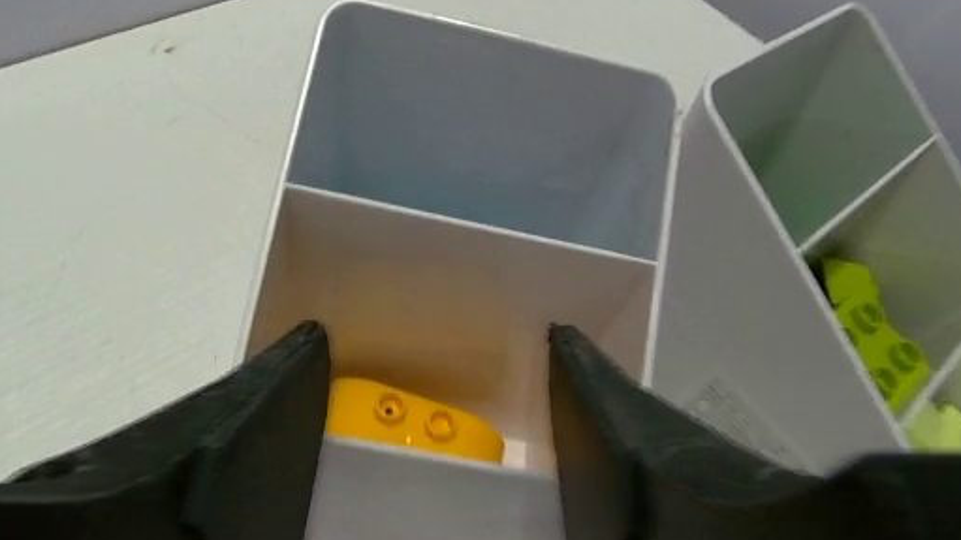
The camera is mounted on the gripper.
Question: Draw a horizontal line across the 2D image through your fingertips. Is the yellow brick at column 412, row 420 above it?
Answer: no

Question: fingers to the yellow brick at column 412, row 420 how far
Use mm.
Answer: 79 mm

